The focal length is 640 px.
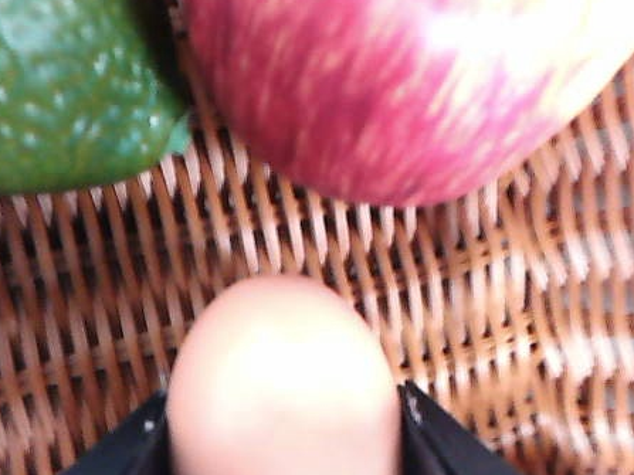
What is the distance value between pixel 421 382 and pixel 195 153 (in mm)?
73

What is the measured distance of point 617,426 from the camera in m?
0.142

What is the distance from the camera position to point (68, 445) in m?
0.136

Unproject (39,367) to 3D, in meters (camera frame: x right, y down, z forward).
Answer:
(-0.059, 0.028, 0.134)

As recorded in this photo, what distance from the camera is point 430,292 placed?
0.490ft

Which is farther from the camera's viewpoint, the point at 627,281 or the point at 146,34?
the point at 627,281

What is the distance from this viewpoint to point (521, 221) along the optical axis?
0.491ft

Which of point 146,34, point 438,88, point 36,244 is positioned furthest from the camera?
point 36,244

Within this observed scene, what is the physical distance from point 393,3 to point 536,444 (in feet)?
0.399

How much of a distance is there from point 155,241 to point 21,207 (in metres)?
0.028

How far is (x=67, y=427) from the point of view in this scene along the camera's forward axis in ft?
0.446

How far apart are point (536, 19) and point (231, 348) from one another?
6.3 centimetres

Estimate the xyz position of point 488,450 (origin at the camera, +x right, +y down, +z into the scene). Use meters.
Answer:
(0.026, 0.032, 0.098)

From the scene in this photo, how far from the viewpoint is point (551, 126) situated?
3.66 inches

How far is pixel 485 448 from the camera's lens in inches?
3.88

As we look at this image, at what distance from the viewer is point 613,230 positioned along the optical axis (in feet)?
0.438

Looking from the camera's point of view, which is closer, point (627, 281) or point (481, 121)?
point (481, 121)

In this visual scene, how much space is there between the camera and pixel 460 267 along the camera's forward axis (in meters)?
0.150

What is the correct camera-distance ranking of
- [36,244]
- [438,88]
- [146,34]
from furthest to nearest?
[36,244] → [146,34] → [438,88]

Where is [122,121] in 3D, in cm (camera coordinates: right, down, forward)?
(-3.1, -1.8, 10.2)

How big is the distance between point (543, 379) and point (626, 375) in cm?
2.1

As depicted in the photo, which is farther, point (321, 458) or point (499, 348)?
point (499, 348)
